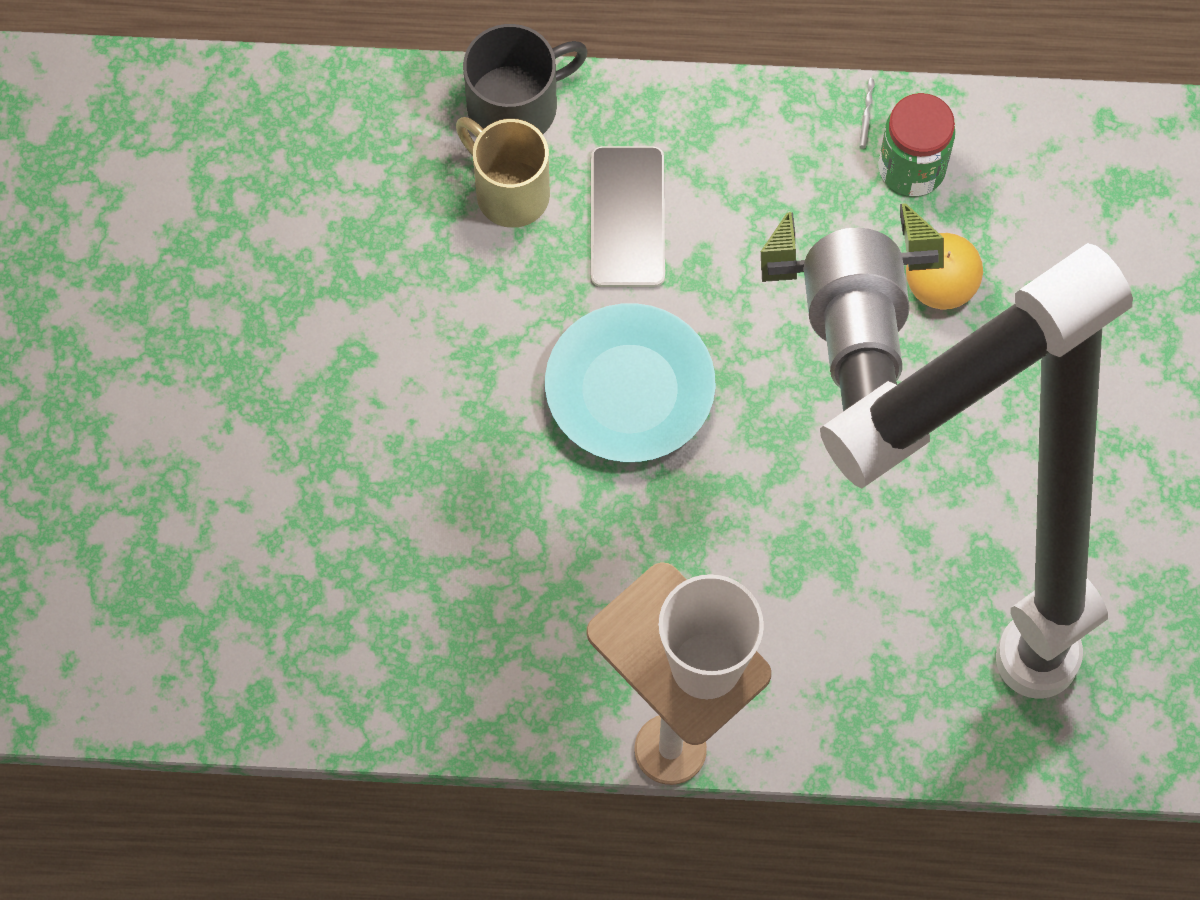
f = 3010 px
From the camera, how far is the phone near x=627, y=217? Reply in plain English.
2.83 m from the camera.
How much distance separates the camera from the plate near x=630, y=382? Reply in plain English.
The camera is 2.77 m from the plate near x=630, y=382.
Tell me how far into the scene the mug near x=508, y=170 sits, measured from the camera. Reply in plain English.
Its depth is about 2.85 m.
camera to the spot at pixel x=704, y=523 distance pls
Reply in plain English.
2.73 m or so.
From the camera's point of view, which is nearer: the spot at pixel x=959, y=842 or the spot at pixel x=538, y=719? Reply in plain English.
The spot at pixel x=538, y=719 is nearer the lens.
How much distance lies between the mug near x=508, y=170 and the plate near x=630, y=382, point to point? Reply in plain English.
My estimate is 0.24 m.
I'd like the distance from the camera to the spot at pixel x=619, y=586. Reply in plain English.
Close to 2.71 m.
